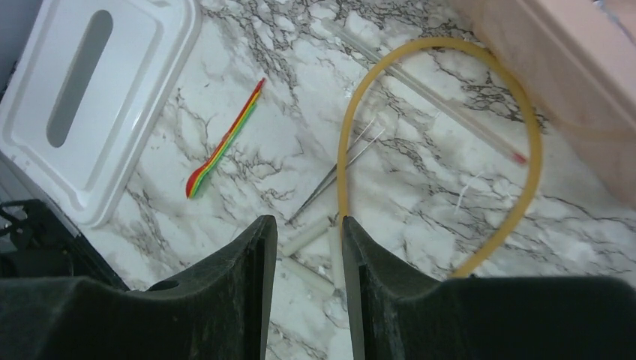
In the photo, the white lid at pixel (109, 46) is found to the left of the gripper.
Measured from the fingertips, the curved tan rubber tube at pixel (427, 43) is 189 mm away.
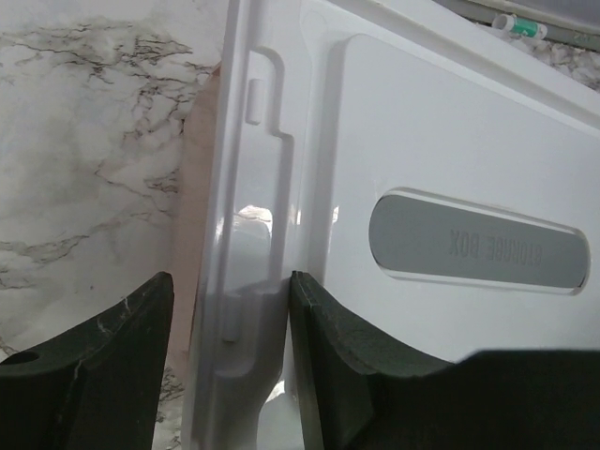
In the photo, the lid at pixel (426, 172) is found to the right of the gripper.
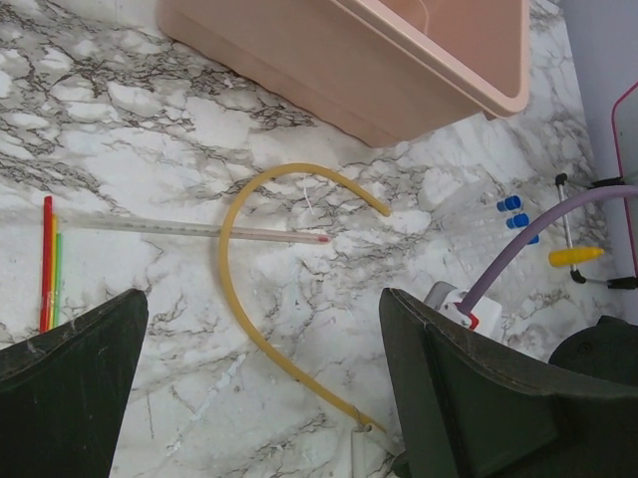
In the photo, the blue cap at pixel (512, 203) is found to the right of the gripper.
